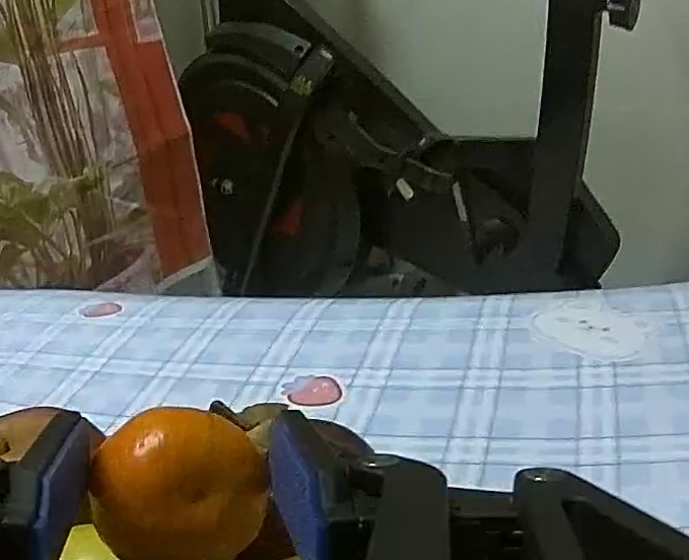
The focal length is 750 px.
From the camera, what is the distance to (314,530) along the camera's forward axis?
0.100 meters

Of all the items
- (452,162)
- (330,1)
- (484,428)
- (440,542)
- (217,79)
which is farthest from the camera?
(330,1)

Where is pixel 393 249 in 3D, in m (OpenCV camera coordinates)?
(0.077, -0.048, 1.187)

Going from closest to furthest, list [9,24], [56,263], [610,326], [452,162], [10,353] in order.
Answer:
[610,326]
[10,353]
[452,162]
[9,24]
[56,263]

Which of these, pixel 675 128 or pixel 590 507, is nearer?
pixel 590 507

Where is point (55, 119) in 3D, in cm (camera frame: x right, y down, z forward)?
(-40.6, -22.9, 100.1)

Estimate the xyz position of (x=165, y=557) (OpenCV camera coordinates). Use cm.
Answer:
(-3.0, 5.0, 12.6)

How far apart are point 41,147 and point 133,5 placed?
0.863 feet

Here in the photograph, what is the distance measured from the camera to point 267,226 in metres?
1.292

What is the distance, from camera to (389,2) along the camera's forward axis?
4.241ft

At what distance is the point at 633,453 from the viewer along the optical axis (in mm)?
263

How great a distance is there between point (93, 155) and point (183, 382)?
0.791m

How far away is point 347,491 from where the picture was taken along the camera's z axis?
0.337ft

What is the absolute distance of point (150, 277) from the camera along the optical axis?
117.2 cm

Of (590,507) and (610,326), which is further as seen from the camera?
(610,326)

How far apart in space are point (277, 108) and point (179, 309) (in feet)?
2.440

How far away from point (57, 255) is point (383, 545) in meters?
1.051

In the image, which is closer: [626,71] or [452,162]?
[452,162]

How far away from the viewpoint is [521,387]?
315 millimetres

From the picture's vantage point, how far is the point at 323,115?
110.8 centimetres

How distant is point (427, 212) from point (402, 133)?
183 mm

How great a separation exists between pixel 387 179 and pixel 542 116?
0.214 m

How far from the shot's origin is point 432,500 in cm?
9.0
